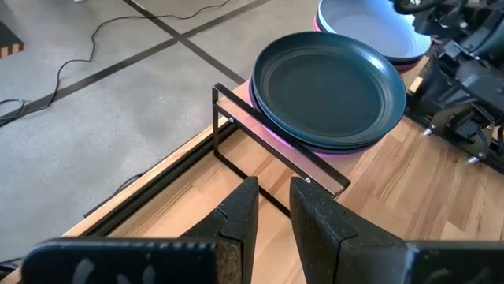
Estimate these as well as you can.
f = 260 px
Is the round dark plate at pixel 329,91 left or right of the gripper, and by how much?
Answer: Right: 92 millimetres.
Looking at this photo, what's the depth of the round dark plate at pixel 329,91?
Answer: 346 millimetres.
